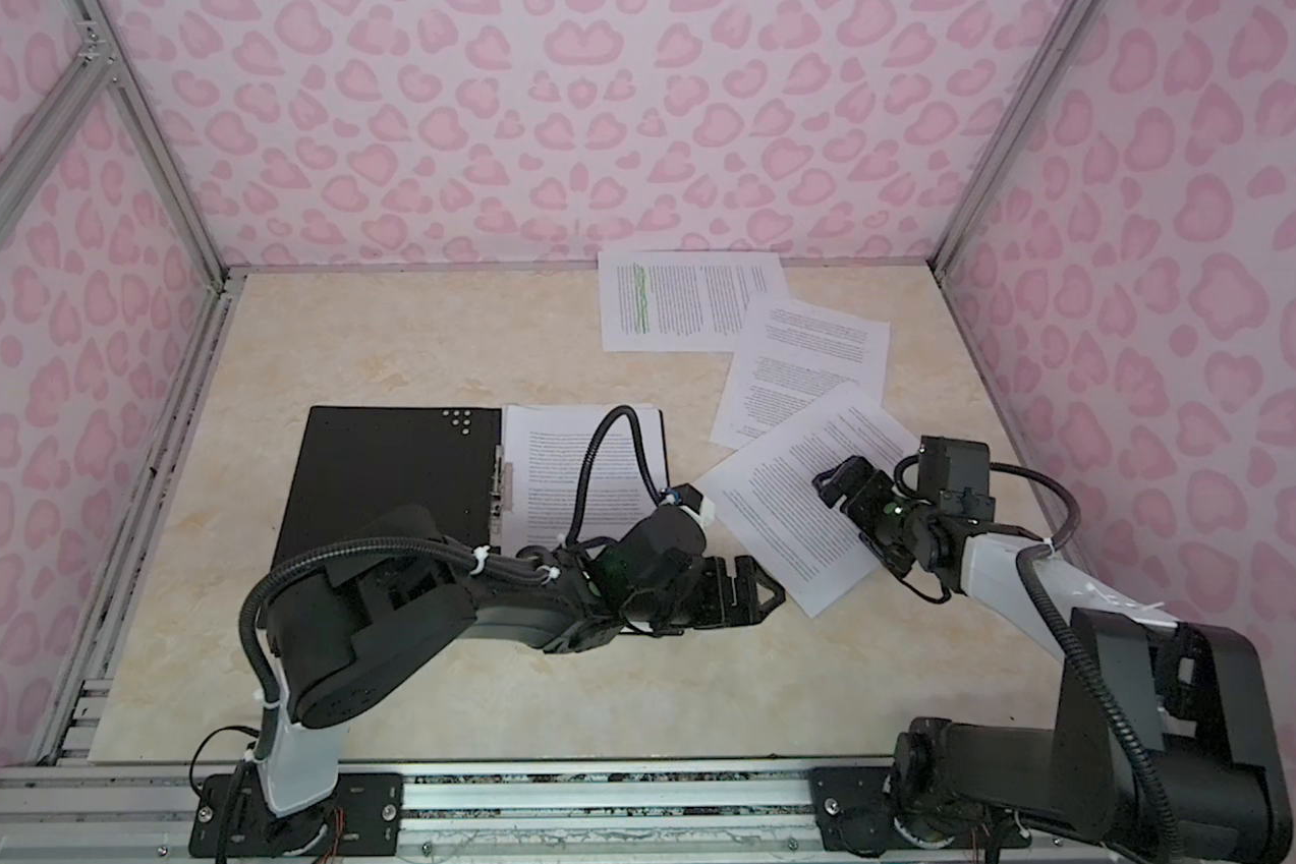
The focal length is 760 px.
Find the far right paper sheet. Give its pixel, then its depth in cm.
(797, 363), 111.0 cm
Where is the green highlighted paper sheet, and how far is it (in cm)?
(650, 302), 119.0 cm
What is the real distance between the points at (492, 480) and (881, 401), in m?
0.55
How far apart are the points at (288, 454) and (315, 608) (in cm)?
56.0
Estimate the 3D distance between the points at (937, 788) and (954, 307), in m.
0.81
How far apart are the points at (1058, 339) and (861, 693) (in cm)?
55.1
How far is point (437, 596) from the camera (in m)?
0.48
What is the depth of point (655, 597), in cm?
72.6
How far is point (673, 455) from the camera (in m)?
1.01
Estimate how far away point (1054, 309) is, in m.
1.03
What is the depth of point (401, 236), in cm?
122.4
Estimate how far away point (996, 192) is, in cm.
112.8
